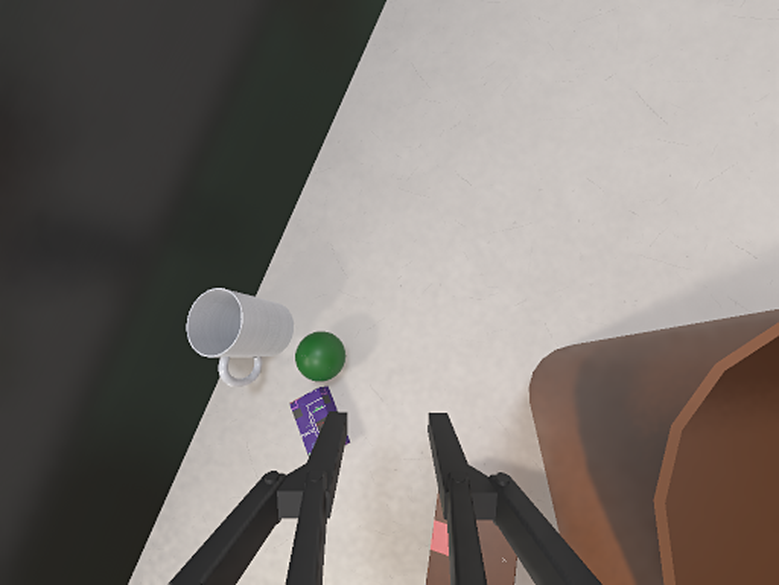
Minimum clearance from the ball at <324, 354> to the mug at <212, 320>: 3.5 cm
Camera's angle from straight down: 20°
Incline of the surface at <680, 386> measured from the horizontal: 90°
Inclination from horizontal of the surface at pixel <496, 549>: 0°
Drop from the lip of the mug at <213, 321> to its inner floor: 9.6 cm
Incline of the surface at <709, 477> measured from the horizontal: 0°
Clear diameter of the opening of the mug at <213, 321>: 7.2 cm
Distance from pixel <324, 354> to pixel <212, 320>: 15.3 cm
